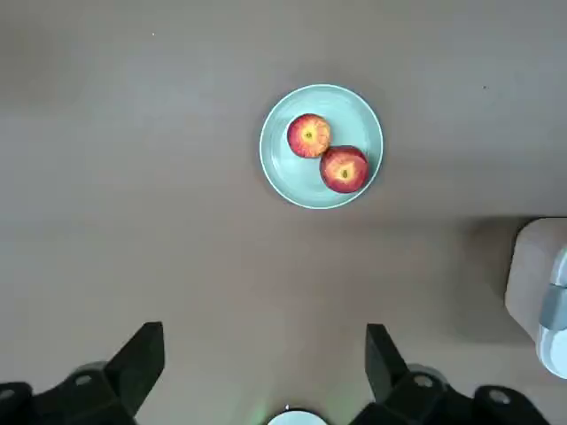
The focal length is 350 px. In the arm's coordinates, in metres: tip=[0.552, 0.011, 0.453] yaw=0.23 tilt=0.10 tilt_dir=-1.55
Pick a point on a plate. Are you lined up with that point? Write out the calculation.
Plate: pixel (281, 181)
Where the gripper would land: (289, 188)
Offset right in the image ≈ -0.015 m
Offset up in the image ≈ 0.012 m
Image right, in the arm's axes = (cos(yaw), sin(yaw)) = (cos(0.23), sin(0.23)) = (0.974, 0.228)
Image up, in the arm's axes = (-sin(yaw), cos(yaw)) = (-0.228, 0.974)
Move = offset right · image right + offset up · image up = -0.015 · (0.974, 0.228) + 0.012 · (-0.228, 0.974) = (-0.017, 0.008) m
Target = tip + move = (0.552, 0.011) + (-0.017, 0.008) = (0.535, 0.019) m
Length of the move = √((-0.017)² + 0.008²) = 0.019 m
Lined up (within 0.02 m)? 0.019 < 0.02, so yes
